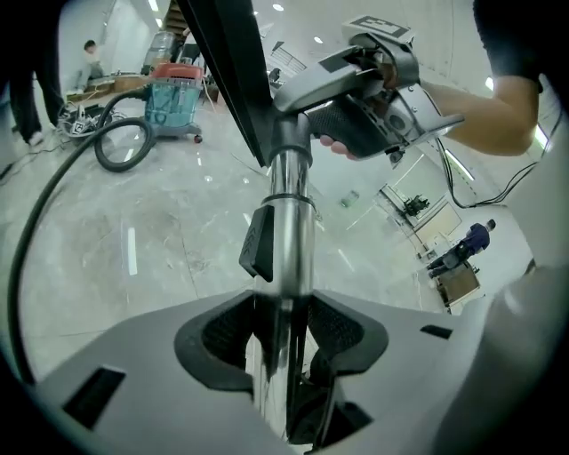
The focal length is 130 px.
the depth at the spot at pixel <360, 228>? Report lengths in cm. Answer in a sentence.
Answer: The spot at pixel <360, 228> is at a depth of 98.4 centimeters.
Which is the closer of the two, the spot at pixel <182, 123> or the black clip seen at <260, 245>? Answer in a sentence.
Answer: For the spot at pixel <182, 123> versus the black clip seen at <260, 245>, closer to the camera is the black clip seen at <260, 245>.
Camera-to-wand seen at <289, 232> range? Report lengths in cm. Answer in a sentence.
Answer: The camera sees the wand seen at <289, 232> at a depth of 9.5 centimeters.
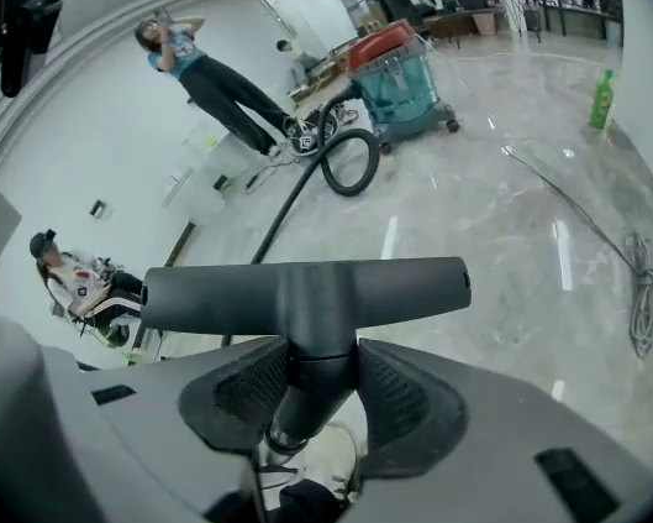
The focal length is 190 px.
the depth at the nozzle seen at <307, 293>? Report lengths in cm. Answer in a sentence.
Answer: The nozzle seen at <307, 293> is at a depth of 11.0 centimeters.
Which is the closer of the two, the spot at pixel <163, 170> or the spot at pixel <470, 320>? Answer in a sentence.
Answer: For the spot at pixel <163, 170> versus the spot at pixel <470, 320>, closer to the camera is the spot at pixel <470, 320>.
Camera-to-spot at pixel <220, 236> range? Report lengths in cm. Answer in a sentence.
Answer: The camera sees the spot at pixel <220, 236> at a depth of 128.8 centimeters.
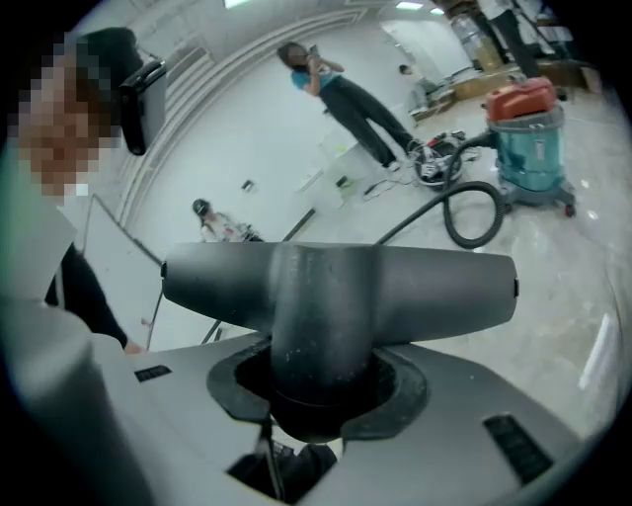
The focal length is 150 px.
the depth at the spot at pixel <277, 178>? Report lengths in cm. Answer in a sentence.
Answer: The spot at pixel <277, 178> is at a depth of 203.7 centimeters.
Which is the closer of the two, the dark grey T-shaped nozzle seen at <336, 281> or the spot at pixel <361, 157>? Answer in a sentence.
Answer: For the dark grey T-shaped nozzle seen at <336, 281> versus the spot at pixel <361, 157>, closer to the camera is the dark grey T-shaped nozzle seen at <336, 281>.
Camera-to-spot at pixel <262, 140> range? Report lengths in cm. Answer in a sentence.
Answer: The camera sees the spot at pixel <262, 140> at a depth of 179.4 centimeters.
